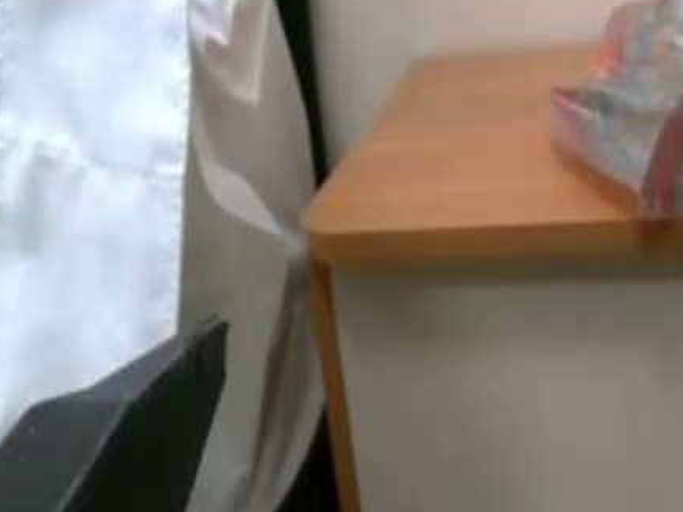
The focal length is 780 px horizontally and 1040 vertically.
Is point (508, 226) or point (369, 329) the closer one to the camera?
point (508, 226)

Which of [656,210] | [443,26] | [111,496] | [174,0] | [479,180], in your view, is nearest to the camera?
[111,496]

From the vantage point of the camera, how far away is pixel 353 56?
2.378 ft

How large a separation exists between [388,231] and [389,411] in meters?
0.09

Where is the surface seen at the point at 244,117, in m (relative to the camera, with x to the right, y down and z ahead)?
(-0.058, -0.065, 0.510)

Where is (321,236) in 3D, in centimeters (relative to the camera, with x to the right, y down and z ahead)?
(-0.8, -0.7, 40.1)

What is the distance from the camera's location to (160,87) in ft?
0.48

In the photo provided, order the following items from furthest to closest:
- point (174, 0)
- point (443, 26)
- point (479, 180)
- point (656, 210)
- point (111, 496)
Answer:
point (443, 26) > point (479, 180) > point (656, 210) > point (174, 0) > point (111, 496)

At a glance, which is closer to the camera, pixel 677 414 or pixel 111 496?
pixel 111 496

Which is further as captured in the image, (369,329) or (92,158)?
(369,329)

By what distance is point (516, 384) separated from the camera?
1.334 ft

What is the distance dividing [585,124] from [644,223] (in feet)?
0.27

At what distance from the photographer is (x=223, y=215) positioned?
0.24m

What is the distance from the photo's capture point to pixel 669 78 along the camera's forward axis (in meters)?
0.42

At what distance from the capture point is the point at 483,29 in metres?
0.68

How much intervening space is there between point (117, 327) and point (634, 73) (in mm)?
369

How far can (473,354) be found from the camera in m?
0.41

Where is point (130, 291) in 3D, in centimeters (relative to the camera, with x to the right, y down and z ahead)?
(-3.8, 0.5, 15.1)

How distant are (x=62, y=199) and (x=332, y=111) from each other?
60.1cm

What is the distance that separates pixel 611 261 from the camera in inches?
14.56

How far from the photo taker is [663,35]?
0.45m

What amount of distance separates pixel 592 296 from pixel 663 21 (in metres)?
0.17

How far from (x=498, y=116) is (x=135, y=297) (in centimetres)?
39.5
